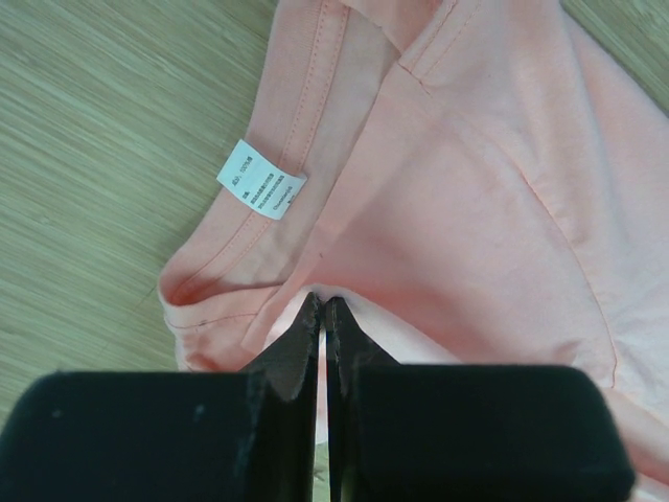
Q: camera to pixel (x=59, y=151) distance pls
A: Roughly 7.3 inches from the viewpoint.
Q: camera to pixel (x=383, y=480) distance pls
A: Roughly 1.2 inches from the viewpoint.
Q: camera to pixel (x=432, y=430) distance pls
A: Roughly 1.2 inches from the viewpoint.
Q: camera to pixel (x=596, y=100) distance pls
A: Roughly 6.7 inches from the viewpoint.
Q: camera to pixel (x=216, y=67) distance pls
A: Roughly 6.6 inches from the viewpoint.
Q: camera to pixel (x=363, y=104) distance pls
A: Roughly 6.8 inches from the viewpoint.
